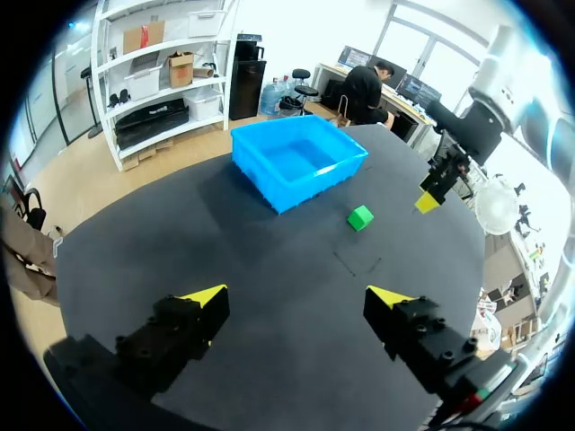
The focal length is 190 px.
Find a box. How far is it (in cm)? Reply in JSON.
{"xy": [297, 184], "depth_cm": 25.2}
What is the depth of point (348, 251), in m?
0.290
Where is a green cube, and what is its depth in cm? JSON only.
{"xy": [361, 216], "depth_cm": 30.3}
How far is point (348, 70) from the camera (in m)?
1.962
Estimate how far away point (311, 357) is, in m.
0.185
